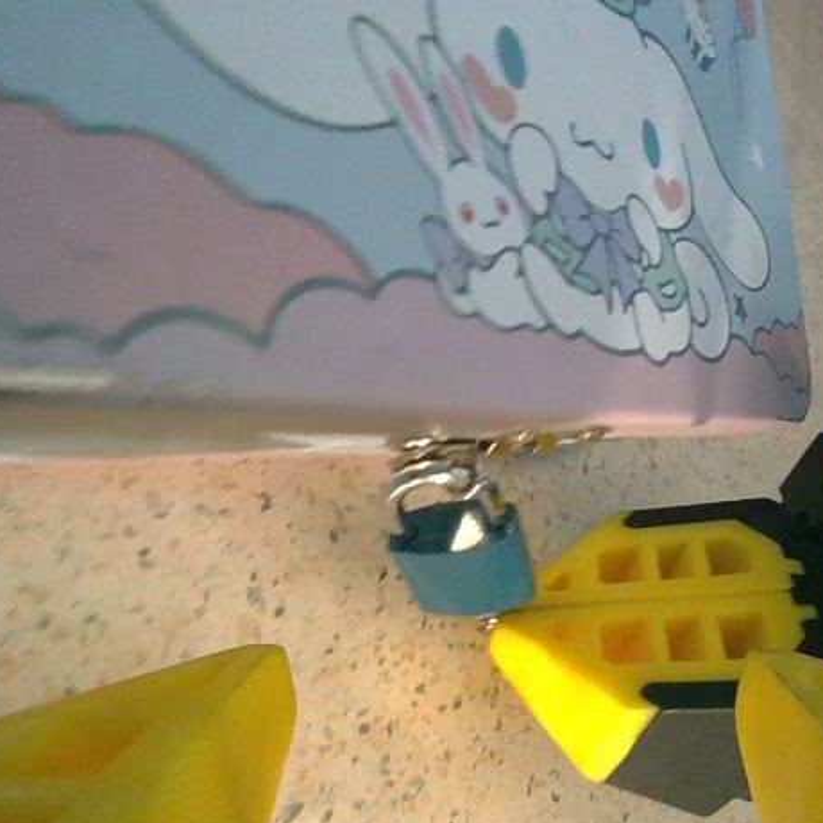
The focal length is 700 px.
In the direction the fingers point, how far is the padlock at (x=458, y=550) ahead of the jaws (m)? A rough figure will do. About 0.03 m along the axis.
